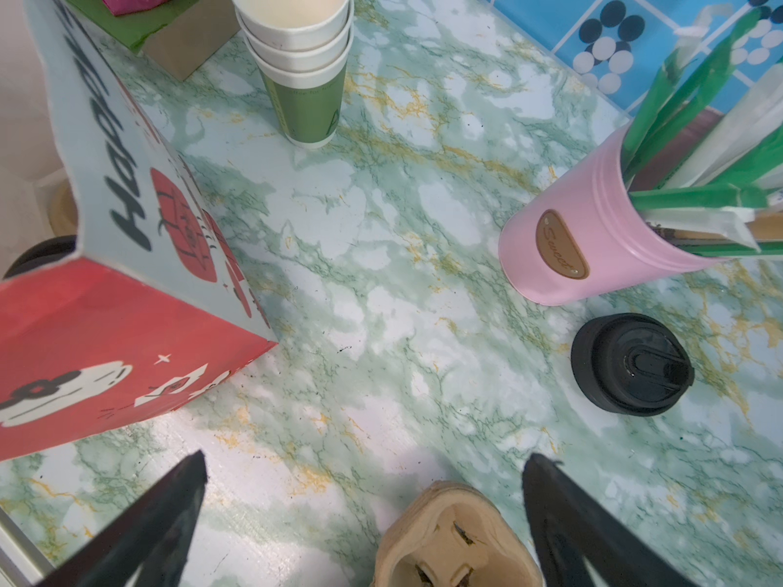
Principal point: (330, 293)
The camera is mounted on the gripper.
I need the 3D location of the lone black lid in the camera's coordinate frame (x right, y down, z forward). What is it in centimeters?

25.6, 6.7, 30.3

